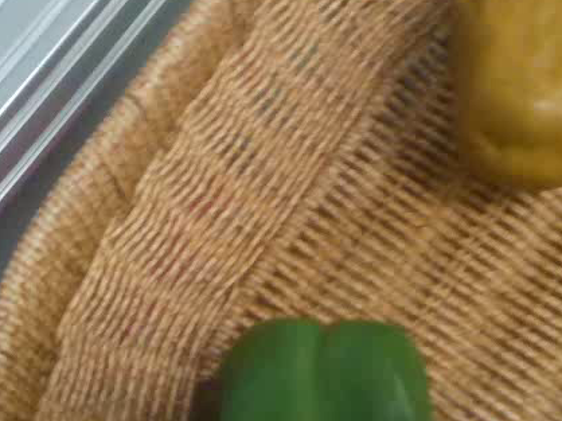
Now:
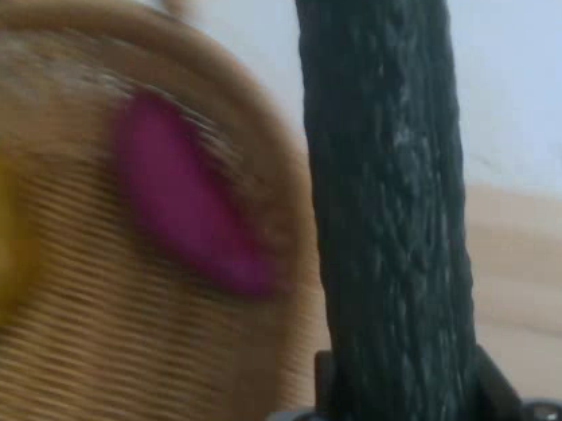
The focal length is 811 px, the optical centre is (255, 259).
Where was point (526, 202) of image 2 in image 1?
out of view
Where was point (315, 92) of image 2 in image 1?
out of view
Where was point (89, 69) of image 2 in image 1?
out of view
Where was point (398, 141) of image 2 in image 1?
out of view
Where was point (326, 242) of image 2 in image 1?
out of view
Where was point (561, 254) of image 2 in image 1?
out of view
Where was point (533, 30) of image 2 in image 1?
out of view
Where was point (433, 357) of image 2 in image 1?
out of view
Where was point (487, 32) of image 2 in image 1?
out of view
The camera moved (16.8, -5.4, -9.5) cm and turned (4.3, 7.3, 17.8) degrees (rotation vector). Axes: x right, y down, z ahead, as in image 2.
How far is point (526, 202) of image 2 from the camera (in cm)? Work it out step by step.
In image 1: out of view, so can't triangulate
Depth: about 39.3 cm
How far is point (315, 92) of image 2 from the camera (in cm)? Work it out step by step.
In image 1: out of view, so can't triangulate
Depth: about 14.4 cm
